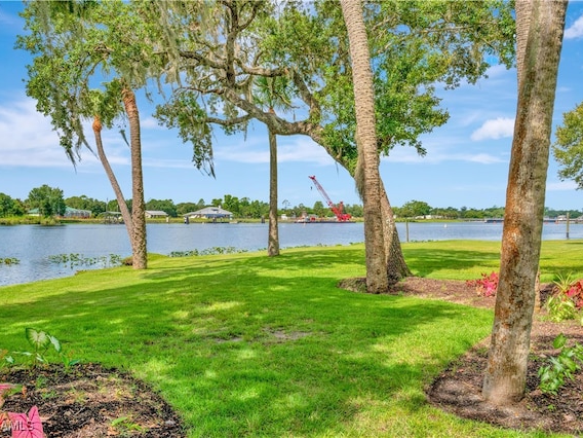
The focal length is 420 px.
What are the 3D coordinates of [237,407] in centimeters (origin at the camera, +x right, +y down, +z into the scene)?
(-44, 154, 344)

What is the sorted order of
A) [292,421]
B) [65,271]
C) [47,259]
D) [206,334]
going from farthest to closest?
[47,259] → [65,271] → [206,334] → [292,421]

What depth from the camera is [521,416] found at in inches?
130

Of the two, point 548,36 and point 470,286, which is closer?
point 548,36

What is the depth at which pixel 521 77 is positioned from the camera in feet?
11.0

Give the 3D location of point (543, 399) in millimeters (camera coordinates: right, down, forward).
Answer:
(2119, 1515, 3541)

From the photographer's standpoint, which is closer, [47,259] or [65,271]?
[65,271]

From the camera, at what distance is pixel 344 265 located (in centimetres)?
1425

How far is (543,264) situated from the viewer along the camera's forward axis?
13.6 m

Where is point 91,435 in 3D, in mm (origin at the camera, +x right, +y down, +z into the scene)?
(-1341, 1451, 2828)

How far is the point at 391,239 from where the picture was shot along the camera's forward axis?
10.7 metres

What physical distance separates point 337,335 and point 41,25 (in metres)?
5.14

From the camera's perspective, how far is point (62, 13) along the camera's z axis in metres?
4.94

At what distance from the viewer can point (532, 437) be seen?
2.96 meters

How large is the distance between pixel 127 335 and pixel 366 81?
21.6ft

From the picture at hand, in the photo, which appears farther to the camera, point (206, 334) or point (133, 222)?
point (133, 222)

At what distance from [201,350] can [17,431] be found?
3122 millimetres

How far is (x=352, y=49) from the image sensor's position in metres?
8.88

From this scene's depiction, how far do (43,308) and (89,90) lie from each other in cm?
989

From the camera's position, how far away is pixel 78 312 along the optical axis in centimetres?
778

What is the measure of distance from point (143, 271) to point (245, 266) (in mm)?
3694

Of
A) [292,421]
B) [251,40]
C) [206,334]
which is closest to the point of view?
[292,421]

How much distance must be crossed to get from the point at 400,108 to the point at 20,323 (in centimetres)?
949
